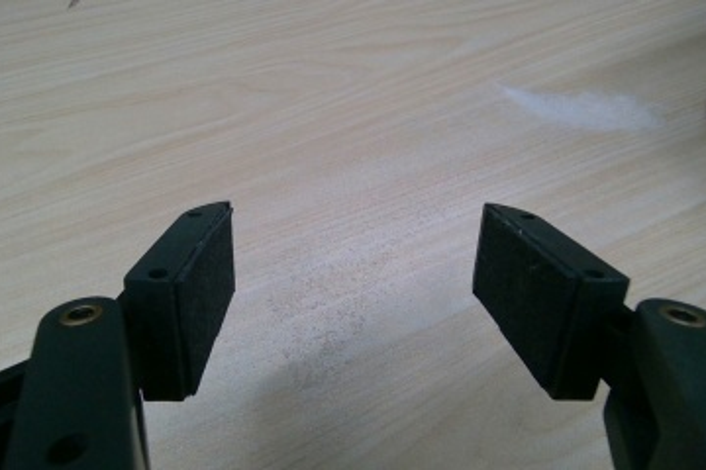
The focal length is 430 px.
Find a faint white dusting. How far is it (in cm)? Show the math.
Pixel: (593, 112)
Endpoints: (523, 106), (660, 116)
Apparent span = sqrt((660 - 523)^2 + (116 - 106)^2) = 137 px
Actual span: about 5.9 cm
Distance = focal length * actual span / apparent span = 430 * 5.9 / 137 = 18.5 cm
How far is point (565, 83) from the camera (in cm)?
20.1
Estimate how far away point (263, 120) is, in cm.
19.2
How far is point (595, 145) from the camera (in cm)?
17.6
